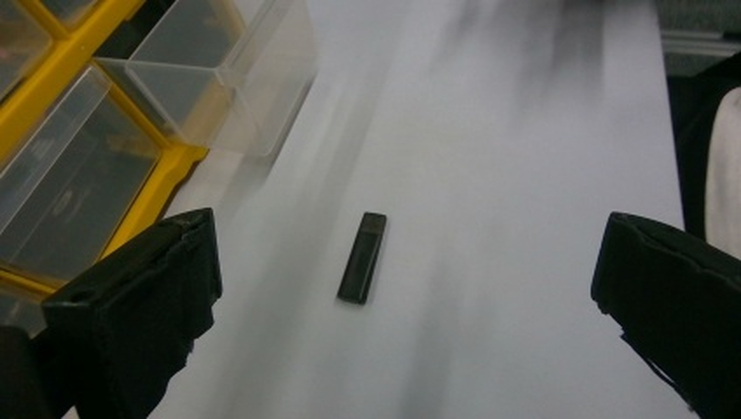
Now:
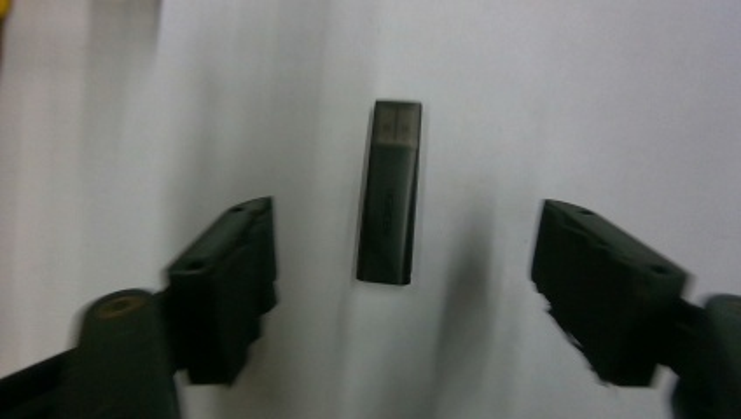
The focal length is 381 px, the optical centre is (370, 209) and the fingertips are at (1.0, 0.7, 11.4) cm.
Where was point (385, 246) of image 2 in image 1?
[355, 278]
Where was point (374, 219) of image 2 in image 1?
[352, 264]
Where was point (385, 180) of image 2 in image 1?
[362, 247]
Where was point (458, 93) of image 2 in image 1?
[406, 214]
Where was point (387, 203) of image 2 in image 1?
[360, 258]
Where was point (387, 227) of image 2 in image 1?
[358, 268]
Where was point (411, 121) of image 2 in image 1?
[380, 223]
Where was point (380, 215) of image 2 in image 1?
[355, 263]
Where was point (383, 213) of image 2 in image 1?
[357, 262]
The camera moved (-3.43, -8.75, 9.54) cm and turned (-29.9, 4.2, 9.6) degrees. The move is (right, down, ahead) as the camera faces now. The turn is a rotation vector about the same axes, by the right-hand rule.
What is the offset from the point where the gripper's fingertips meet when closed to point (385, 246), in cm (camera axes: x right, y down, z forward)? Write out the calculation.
Match in image 1: (355, 278)
Lens distortion: small
With the camera's turn undone = (355, 278) rotated by (29.9, -4.2, -9.6) degrees = (320, 78)
Disparity in y = 78 - 246 = -168 px
Pixels from centre = 78 - 209 = -131 px
Depth = (focal length * move down - pixels from centre * move ahead) / disparity = (381 * (-8.75) - (-131) * 9.54) / (-168) = (-3333.75 - (-1249.74)) / (-168) = -2084.01 / (-168) = 12.4 cm
Right of the camera = (x - centre x) * depth / focal length = (385 - 370) * 12.4 / 381 = 0.5 cm
Down from the camera = (y - centre y) * depth / focal length = (246 - 209) * 12.4 / 381 = 1.2 cm
Offset = (right, down, depth) - fingertips = (0.5, 1.2, 12.4) - (1.0, 0.7, 11.4) = (-0.5, 0.5, 1.0) cm
Between the fingers? maybe
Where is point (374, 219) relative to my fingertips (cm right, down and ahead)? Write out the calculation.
Match in image 1: (352, 264)
Lens distortion: small
With the camera's turn undone = (352, 264) rotated by (29.9, -4.2, -9.6) degrees = (314, 63)
Disparity in y = 63 - 219 = -156 px
Pixels from centre = 63 - 209 = -146 px
Depth = (focal length * move down - pixels from centre * move ahead) / disparity = (381 * (-8.75) - (-146) * 9.54) / (-156) = (-3333.75 - (-1392.84)) / (-156) = -1940.91 / (-156) = 12.4 cm
Right of the camera = (x - centre x) * depth / focal length = (374 - 370) * 12.4 / 381 = 0.1 cm
Down from the camera = (y - centre y) * depth / focal length = (219 - 209) * 12.4 / 381 = 0.3 cm
Offset = (right, down, depth) - fingertips = (0.1, 0.3, 12.4) - (1.0, 0.7, 11.4) = (-0.9, -0.4, 1.0) cm
Between the fingers? maybe
